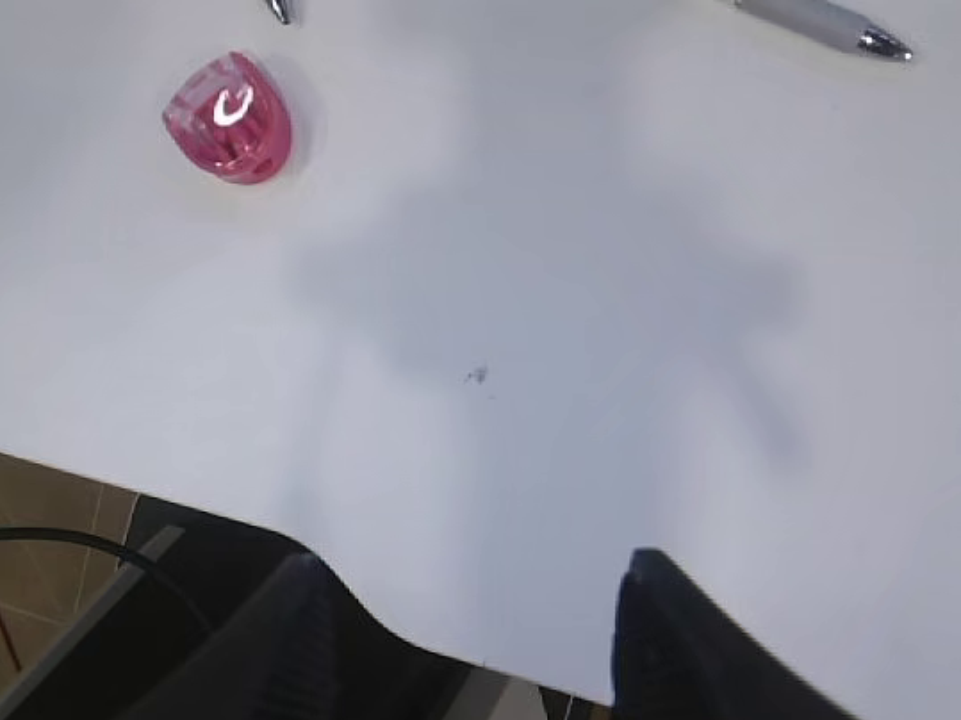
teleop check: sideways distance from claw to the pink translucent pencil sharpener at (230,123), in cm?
Roughly 7.5 centimetres to the left.

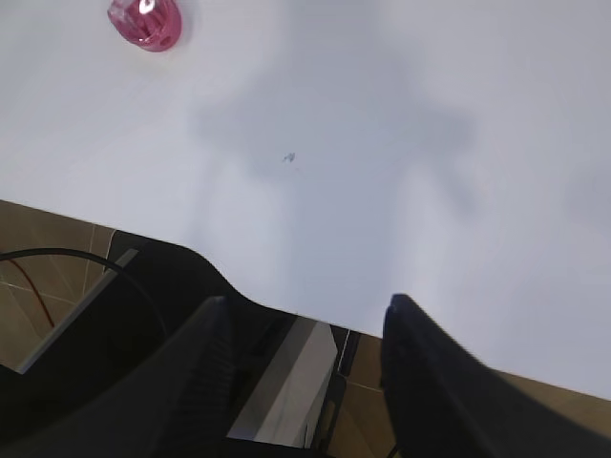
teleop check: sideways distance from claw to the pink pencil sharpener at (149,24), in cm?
Roughly 8.7 centimetres to the left.

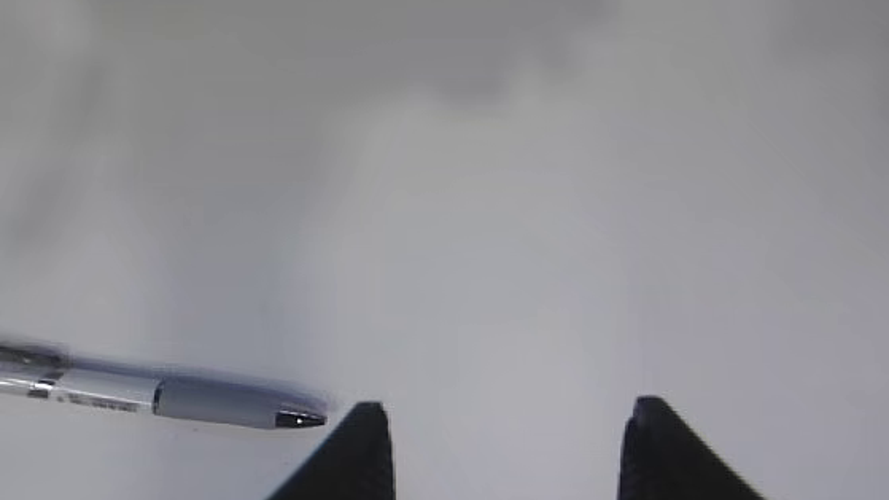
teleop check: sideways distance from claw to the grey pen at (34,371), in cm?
Roughly 15.3 centimetres to the left.

